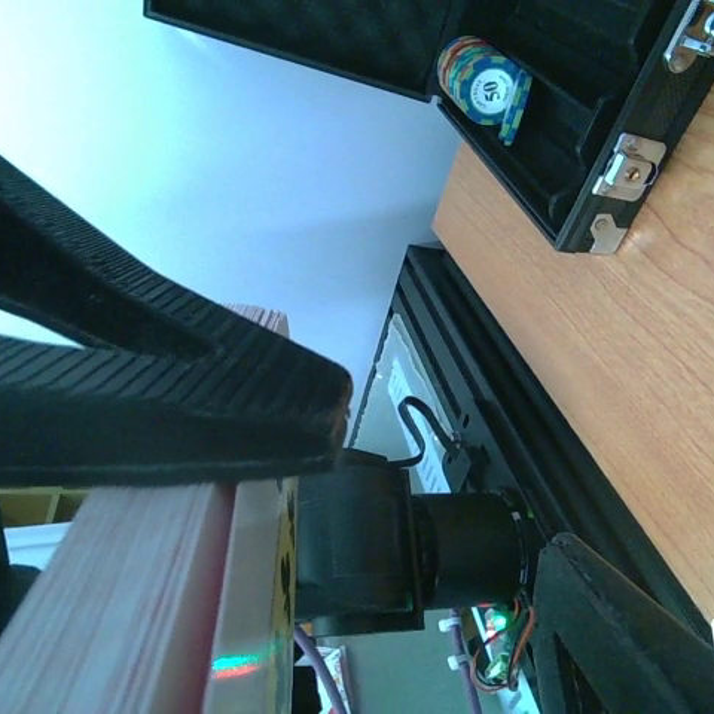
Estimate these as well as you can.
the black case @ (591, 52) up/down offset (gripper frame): 8.3 centimetres up
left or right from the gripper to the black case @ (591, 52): right
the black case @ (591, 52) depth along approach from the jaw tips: 26.2 centimetres
